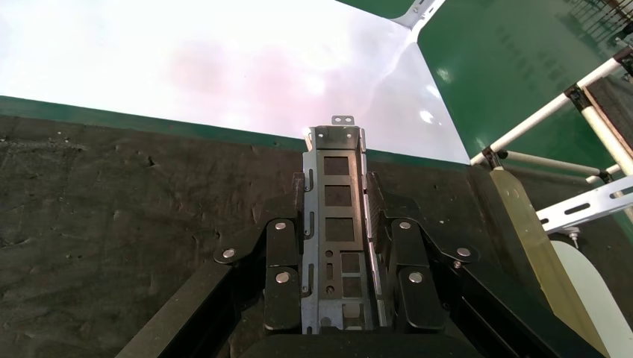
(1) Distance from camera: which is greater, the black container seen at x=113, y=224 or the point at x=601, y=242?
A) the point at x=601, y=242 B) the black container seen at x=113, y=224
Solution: A
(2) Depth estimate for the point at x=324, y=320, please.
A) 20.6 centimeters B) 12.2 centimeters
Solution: B
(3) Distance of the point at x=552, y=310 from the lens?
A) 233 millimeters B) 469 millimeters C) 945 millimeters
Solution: A
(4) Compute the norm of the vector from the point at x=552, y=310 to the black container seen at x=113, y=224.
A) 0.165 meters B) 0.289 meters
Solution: B
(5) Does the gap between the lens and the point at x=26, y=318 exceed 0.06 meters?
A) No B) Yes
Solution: B
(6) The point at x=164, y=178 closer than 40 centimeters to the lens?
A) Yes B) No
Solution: A
